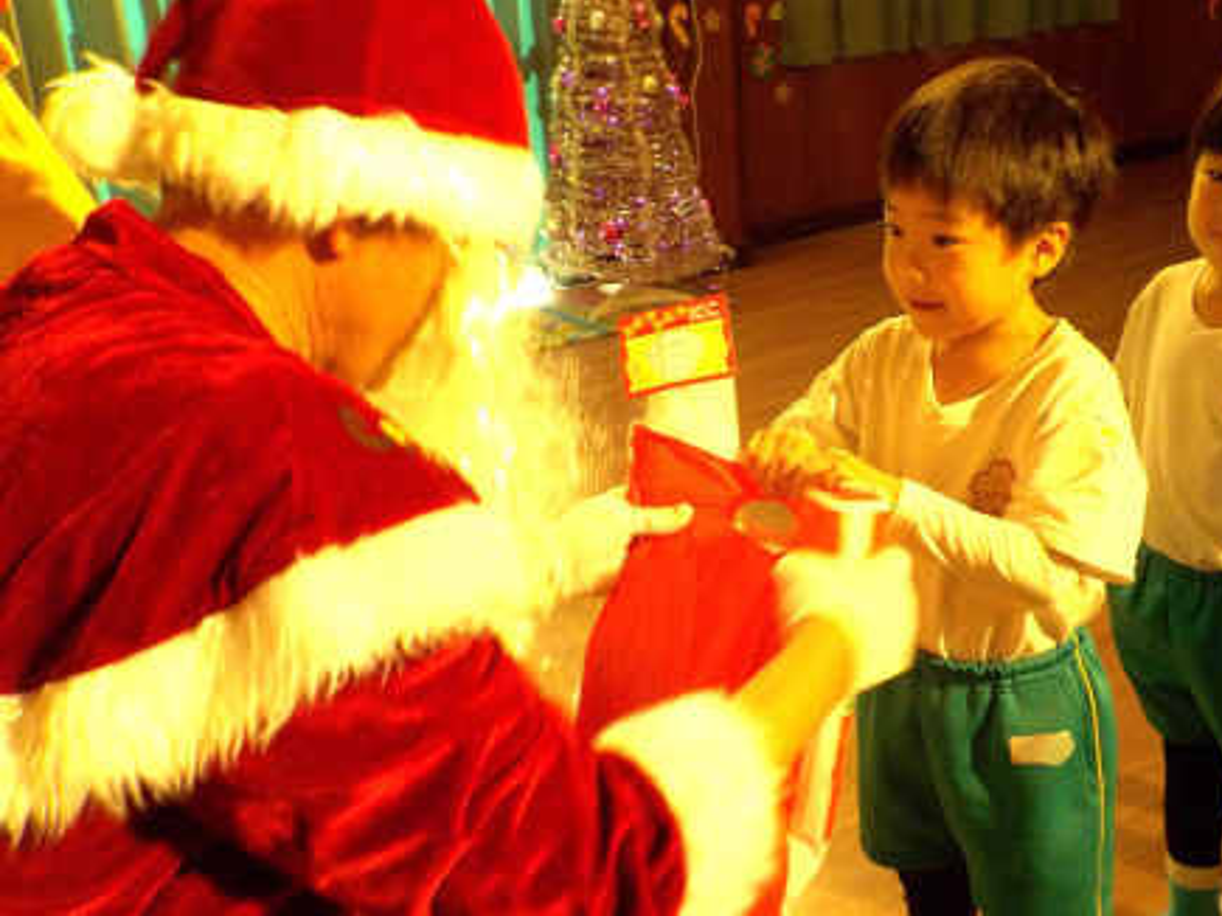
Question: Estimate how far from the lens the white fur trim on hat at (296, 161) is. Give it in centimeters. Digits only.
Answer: 105.6

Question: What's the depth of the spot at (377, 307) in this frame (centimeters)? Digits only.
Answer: 111.6

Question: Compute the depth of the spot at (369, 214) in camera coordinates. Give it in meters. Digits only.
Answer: 1.087

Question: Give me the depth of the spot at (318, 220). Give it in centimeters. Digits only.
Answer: 107.5

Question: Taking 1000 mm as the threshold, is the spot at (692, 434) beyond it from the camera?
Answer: yes

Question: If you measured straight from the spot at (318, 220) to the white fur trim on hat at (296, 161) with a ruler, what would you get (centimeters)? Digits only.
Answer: 3.6

